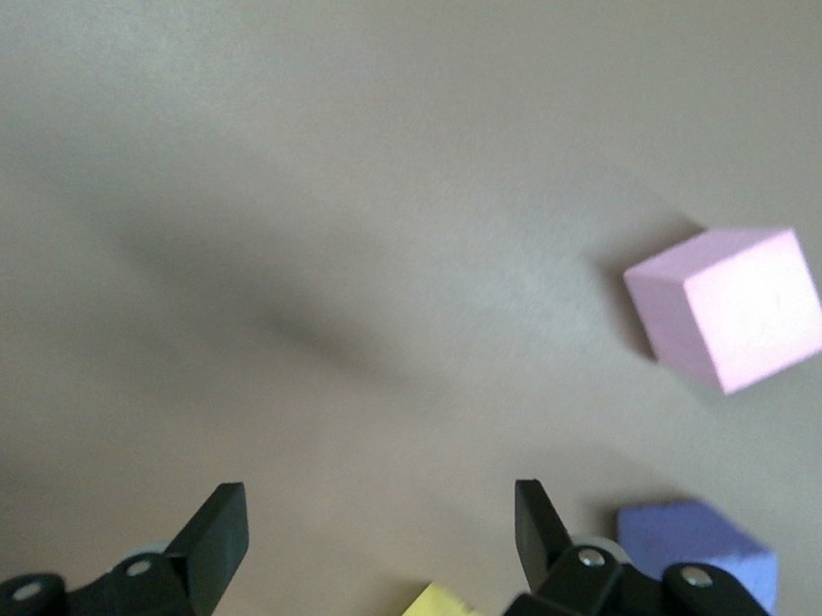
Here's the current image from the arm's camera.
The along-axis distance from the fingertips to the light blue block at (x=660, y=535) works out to 0.109 m.
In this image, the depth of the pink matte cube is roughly 0.236 m.
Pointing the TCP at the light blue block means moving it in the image down.
